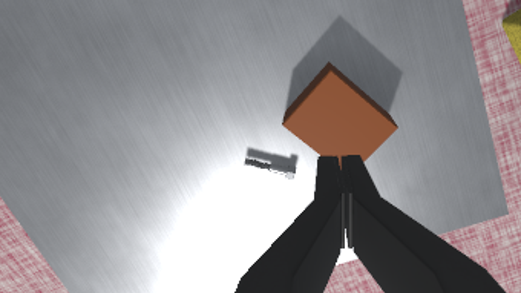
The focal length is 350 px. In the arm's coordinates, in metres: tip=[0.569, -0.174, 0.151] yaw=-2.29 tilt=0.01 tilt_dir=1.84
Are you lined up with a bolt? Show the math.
Bolt: pixel (273, 167)
Going straight down, the gripper lands at: (329, 114)
Offset right in the picture: about -0.039 m
Offset up in the picture: about -0.045 m
Picture right, in the arm's axes = (cos(yaw), sin(yaw)) = (cos(-2.29), sin(-2.29)) = (-0.659, -0.752)
Picture up, in the arm's axes = (-sin(yaw), cos(yaw)) = (0.752, -0.659)
Move = offset right * picture right + offset up * picture up = -0.039 * (-0.659, -0.752) + (-0.045) * (0.752, -0.659) = (-0.008, 0.059) m
Target = tip + move = (0.569, -0.174) + (-0.008, 0.059) = (0.561, -0.115) m
Distance to move = sqrt((-0.008)^2 + 0.059^2) = 0.060 m
Lined up (within 0.02 m)? 0.060 >= 0.02, so no
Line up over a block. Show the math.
Block: pixel (337, 117)
Going straight down, the gripper lands at: (329, 114)
Offset right in the picture: about 0.006 m
Offset up in the picture: about -0.002 m
Picture right, in the arm's axes = (cos(yaw), sin(yaw)) = (cos(-2.29), sin(-2.29)) = (-0.659, -0.752)
Picture up, in the arm's axes = (-sin(yaw), cos(yaw)) = (0.752, -0.659)
Move = offset right * picture right + offset up * picture up = 0.006 * (-0.659, -0.752) + (-0.002) * (0.752, -0.659) = (-0.005, -0.003) m
Target = tip + move = (0.569, -0.174) + (-0.005, -0.003) = (0.564, -0.177) m
Distance to move = sqrt((-0.005)^2 + (-0.003)^2) = 0.006 m
Lined up already (within 0.02 m)? 0.006 < 0.02, so yes
